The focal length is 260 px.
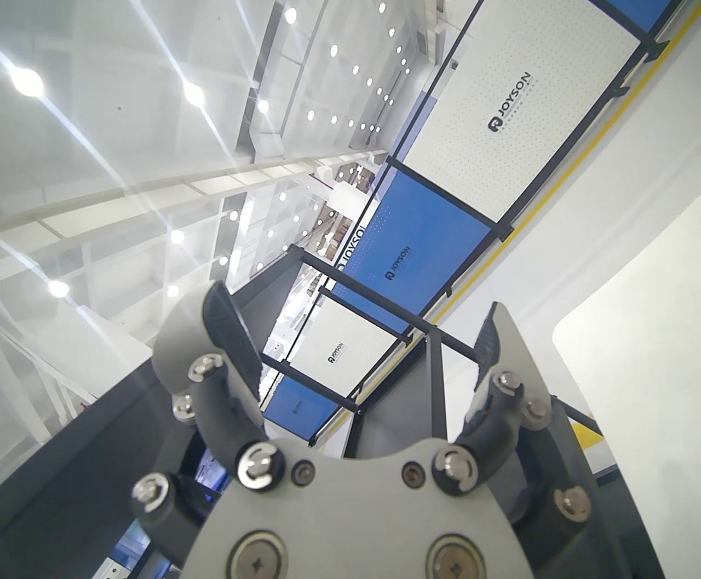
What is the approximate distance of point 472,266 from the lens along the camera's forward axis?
2.42 meters

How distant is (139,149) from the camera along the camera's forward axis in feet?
18.71

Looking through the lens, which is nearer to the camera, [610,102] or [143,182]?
[610,102]

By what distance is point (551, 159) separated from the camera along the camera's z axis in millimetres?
1827

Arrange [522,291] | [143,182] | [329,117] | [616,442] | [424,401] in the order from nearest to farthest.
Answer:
[616,442], [424,401], [522,291], [143,182], [329,117]

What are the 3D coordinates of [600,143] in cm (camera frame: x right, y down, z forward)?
(154.4, -93.7, 154.3)

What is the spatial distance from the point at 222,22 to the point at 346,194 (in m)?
5.40

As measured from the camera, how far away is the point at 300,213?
9483 millimetres

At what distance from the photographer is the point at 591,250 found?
3.983 feet

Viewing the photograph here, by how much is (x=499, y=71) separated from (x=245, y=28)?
7.73 meters

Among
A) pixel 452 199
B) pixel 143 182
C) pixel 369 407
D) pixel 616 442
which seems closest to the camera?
pixel 616 442

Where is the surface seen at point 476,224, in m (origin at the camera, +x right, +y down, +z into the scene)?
(0.977, -0.542, 2.163)

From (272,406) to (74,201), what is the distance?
565.4cm

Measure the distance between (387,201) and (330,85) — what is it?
10.05 m

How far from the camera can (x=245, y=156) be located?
887.7cm

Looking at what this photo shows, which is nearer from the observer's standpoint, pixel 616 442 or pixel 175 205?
pixel 616 442

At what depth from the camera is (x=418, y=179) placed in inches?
82.47

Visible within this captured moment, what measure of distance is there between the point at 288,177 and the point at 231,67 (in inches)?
133.79

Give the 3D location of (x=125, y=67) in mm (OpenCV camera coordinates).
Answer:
(-4438, -4221, 4478)

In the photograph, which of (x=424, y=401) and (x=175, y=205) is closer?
(x=424, y=401)

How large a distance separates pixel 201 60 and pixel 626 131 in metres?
8.12

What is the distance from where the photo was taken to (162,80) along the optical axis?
524.7cm

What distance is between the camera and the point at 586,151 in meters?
1.66
